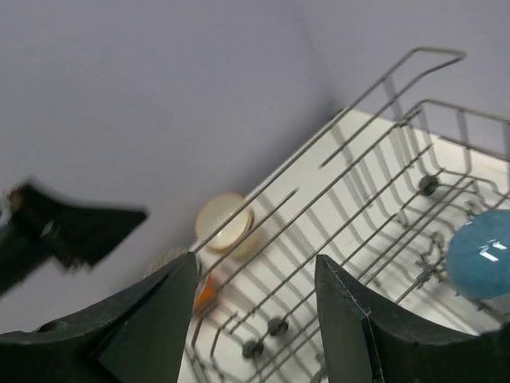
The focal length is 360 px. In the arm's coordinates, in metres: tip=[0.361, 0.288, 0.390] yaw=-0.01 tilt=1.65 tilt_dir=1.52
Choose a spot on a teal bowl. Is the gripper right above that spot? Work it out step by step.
Teal bowl: pixel (497, 252)
Spot straight below the gripper: below the picture
Error right in the picture ≈ 0.130 m
Error up in the picture ≈ 0.132 m
Picture right, in the arm's axes = (cos(yaw), sin(yaw)) = (cos(-0.01), sin(-0.01)) = (1.000, -0.010)
Picture up, in the arm's axes = (-sin(yaw), cos(yaw)) = (0.010, 1.000)
Move = error right × picture right + error up × picture up = 0.130 × (1.000, -0.010) + 0.132 × (0.010, 1.000) = (0.131, 0.131) m
Goal = tip + move = (0.361, 0.288) + (0.131, 0.131) = (0.492, 0.419) m
Length of the move = √(0.131² + 0.131²) = 0.185 m
Lined up (within 0.02 m)? 0.185 ≥ 0.02, so no
